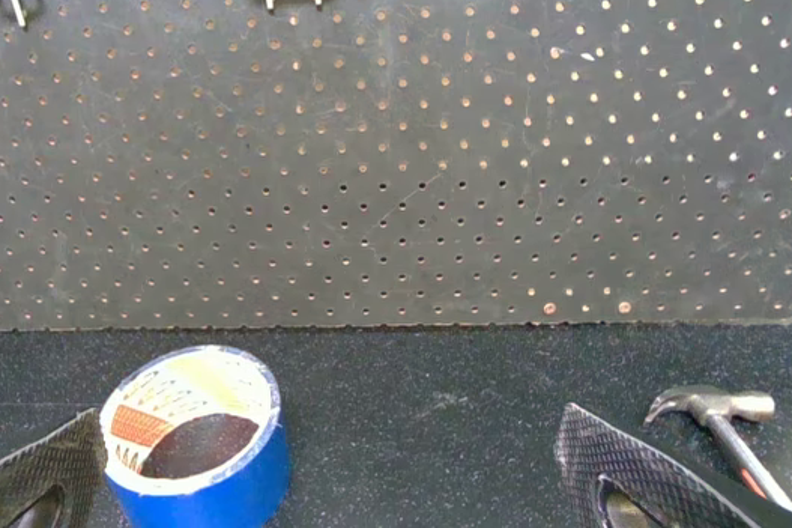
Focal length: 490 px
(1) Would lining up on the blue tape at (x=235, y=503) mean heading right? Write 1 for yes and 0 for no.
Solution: 0
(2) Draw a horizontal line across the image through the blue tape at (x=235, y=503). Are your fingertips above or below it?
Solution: above
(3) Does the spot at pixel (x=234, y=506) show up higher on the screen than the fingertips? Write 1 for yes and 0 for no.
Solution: 0
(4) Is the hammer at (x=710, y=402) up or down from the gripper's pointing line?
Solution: down
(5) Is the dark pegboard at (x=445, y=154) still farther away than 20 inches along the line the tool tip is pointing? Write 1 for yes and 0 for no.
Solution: 0
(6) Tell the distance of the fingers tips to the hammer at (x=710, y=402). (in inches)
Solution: 10.6 inches
